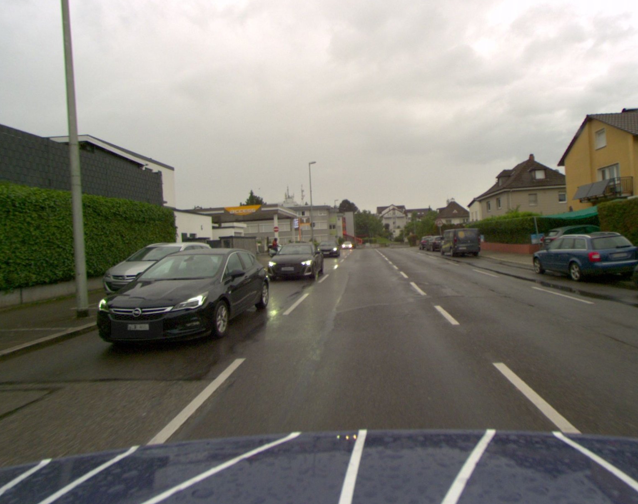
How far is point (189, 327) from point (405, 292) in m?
6.92

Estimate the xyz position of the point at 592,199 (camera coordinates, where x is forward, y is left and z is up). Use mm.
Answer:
(24151, -19162, 3613)

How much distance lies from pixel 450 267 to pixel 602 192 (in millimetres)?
12964

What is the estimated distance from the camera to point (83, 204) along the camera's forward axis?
12536 millimetres

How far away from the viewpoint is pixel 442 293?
34.9 feet

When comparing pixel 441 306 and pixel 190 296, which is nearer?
pixel 190 296

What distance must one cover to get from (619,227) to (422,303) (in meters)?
10.3

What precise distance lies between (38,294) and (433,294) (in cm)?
1089

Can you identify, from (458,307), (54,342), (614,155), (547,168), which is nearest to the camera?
(54,342)

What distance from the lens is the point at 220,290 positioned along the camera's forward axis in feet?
22.2

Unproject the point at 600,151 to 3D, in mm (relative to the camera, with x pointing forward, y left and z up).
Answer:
(24366, -20025, 7111)

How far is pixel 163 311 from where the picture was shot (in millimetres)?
5862

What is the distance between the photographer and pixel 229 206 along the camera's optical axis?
1582 inches

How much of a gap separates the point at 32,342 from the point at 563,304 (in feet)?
34.6

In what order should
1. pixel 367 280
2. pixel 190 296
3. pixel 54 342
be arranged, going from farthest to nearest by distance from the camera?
1. pixel 367 280
2. pixel 54 342
3. pixel 190 296

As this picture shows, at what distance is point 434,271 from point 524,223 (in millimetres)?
9634

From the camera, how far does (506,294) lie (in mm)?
9957

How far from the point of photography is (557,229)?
19312 millimetres

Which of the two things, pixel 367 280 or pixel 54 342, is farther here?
pixel 367 280

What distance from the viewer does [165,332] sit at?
18.6 feet

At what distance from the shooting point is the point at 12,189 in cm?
1084

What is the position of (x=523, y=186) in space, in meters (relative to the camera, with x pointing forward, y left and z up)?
(38.88, -22.58, 7.16)

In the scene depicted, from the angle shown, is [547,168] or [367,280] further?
[547,168]
